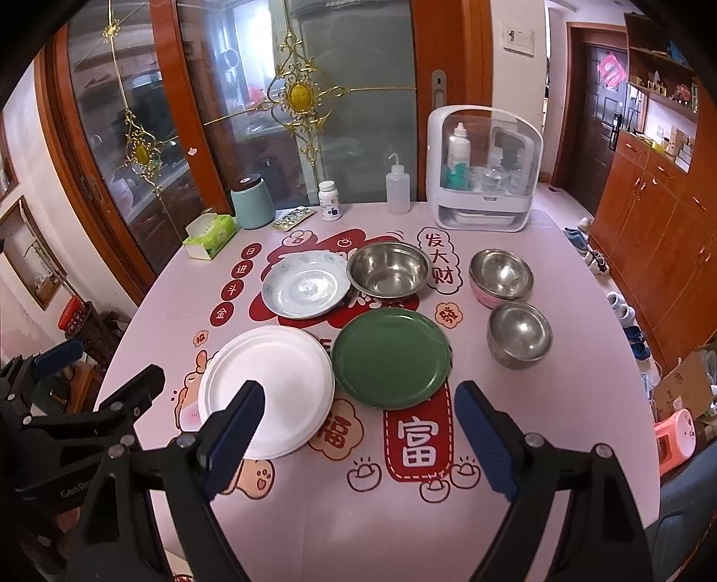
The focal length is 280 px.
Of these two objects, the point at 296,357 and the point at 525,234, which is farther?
the point at 525,234

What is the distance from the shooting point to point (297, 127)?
0.601 meters

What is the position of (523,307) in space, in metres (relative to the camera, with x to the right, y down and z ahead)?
(0.260, -0.001, 0.381)

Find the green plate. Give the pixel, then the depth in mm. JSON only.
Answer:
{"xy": [390, 358], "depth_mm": 407}

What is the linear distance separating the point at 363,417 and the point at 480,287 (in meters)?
0.273

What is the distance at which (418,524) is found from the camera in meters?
0.254

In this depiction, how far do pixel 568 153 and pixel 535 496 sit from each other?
3.522m

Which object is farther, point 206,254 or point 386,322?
point 206,254

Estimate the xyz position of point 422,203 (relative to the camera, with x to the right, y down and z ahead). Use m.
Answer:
(0.178, -0.297, 0.718)

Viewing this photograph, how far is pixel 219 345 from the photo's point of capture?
0.459 m

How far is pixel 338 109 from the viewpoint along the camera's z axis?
571 mm

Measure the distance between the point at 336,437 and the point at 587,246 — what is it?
2340mm

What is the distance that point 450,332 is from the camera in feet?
1.429

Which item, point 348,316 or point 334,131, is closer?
point 348,316

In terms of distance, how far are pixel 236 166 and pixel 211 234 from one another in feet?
0.821

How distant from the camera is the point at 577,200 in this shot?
2152 mm

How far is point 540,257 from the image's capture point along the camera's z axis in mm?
537

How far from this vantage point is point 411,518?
0.260m
